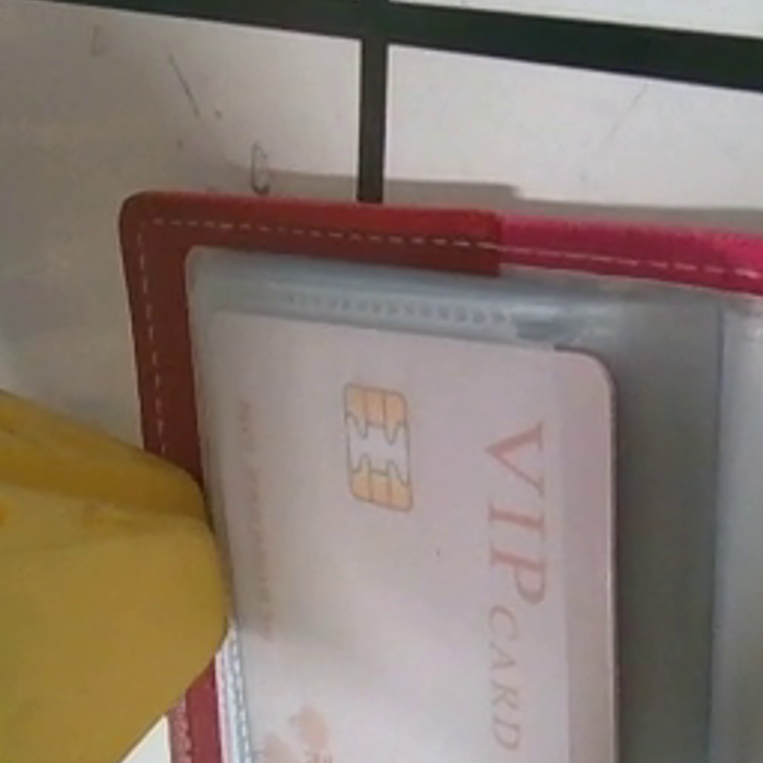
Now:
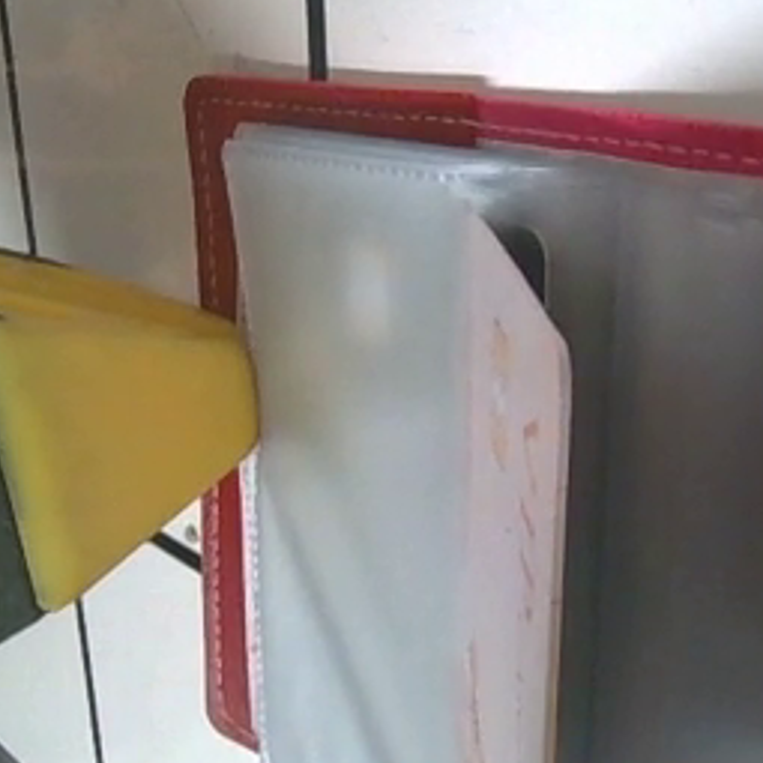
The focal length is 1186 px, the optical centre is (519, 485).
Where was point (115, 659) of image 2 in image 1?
out of view
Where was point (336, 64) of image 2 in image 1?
[394, 180]
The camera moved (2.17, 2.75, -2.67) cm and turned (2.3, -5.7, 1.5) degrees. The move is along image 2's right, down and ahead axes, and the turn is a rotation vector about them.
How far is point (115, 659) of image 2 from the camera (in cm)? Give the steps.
In image 1: out of view, so can't triangulate
Depth ≈ 25.0 cm
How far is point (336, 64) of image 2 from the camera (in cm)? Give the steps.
In image 1: (394, 180)
Lens distortion: small
Without the rotation = (394, 180) rotated by (-2.3, 5.7, -1.5) degrees = (506, 234)
Parallax in x = 506 - 336 = 170 px
Pixels from centre = 506 - 519 = -13 px
Depth = (focal length × move right - pixels from centre × move ahead) / parallax = (1186 × 2.17 - (-13) × (-2.67)) / 170 = (2573.62 - 34.71) / 170 = 2538.91 / 170 = 14.9 cm
